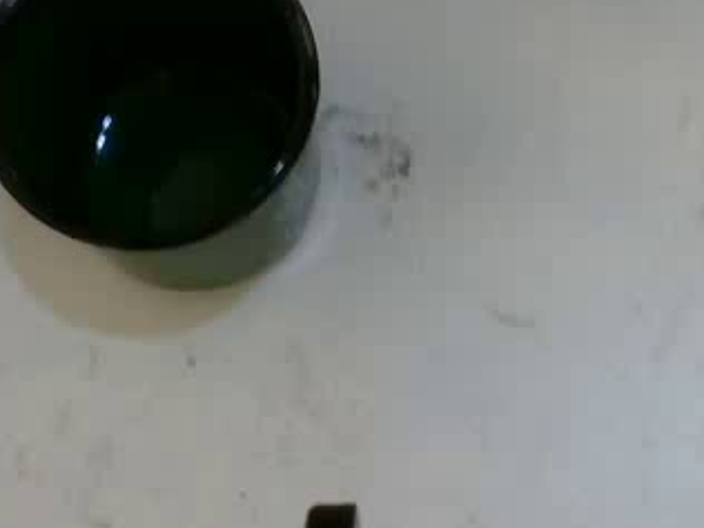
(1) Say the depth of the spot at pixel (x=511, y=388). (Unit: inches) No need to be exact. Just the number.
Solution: 16
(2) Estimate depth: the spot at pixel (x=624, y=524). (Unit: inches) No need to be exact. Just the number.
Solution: 16
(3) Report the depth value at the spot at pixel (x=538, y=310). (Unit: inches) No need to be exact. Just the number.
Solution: 16
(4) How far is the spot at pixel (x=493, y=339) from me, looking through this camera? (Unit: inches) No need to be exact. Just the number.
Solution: 16
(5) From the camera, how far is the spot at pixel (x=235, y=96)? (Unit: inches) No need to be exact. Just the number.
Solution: 17
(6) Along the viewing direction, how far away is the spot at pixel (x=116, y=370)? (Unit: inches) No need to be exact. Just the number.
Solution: 17
